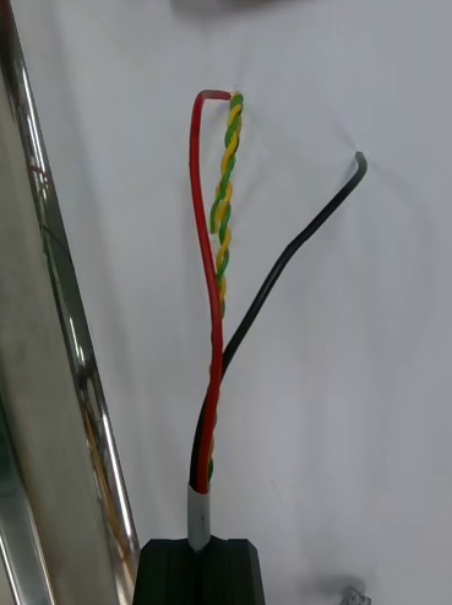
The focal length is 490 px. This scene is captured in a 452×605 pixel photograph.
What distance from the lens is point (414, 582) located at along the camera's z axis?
0.476 feet

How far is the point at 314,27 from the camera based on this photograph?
119mm

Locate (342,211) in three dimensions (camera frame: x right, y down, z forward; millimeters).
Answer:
(30, -23, 126)

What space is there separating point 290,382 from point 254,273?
1.28 inches

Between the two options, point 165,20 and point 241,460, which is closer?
point 165,20

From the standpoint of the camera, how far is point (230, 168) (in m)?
0.126

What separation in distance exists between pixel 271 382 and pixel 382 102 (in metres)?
0.077

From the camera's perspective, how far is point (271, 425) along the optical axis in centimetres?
13.9

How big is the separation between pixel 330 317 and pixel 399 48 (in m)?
0.067

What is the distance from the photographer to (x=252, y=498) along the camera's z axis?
144 mm

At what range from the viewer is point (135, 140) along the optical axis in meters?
0.126

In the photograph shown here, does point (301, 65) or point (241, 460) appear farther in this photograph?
point (241, 460)

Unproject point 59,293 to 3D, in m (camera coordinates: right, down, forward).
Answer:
(-0.046, -0.002, 0.133)

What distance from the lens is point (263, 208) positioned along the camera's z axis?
5.02 inches

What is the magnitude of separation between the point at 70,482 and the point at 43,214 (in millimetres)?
75

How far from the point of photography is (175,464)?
0.143m

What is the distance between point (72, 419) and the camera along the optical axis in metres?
0.136

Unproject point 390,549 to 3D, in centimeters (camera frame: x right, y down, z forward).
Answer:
(4.9, 7.4, 14.4)

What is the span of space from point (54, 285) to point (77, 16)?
0.069m

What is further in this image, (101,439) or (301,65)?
(101,439)

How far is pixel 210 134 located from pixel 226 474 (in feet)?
0.315
